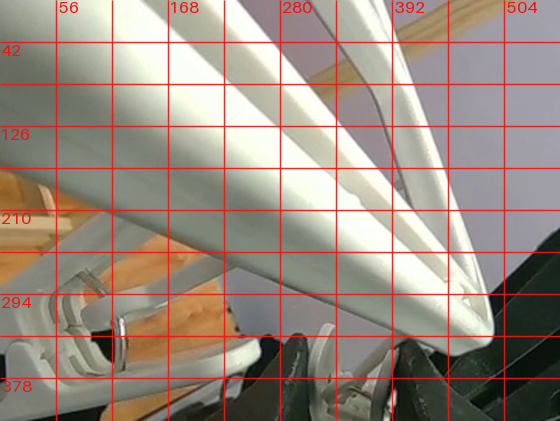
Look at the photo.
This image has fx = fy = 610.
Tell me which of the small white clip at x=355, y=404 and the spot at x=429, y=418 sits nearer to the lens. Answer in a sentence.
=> Between the small white clip at x=355, y=404 and the spot at x=429, y=418, the one closer to the camera is the spot at x=429, y=418.
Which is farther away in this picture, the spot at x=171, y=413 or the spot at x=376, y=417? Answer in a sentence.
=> Of the two, the spot at x=171, y=413 and the spot at x=376, y=417, the farther is the spot at x=171, y=413.
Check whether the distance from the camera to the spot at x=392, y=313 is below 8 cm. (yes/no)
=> no
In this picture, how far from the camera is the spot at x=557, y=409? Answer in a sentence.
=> From the look of it, the spot at x=557, y=409 is 18 cm from the camera.
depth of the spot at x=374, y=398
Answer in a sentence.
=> The spot at x=374, y=398 has a depth from the camera of 14 cm.
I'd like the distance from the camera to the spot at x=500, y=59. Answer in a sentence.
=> From the lens, the spot at x=500, y=59 is about 72 cm away.
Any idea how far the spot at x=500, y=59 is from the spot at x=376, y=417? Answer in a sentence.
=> The 3D distance between the spot at x=500, y=59 and the spot at x=376, y=417 comes to 67 cm.
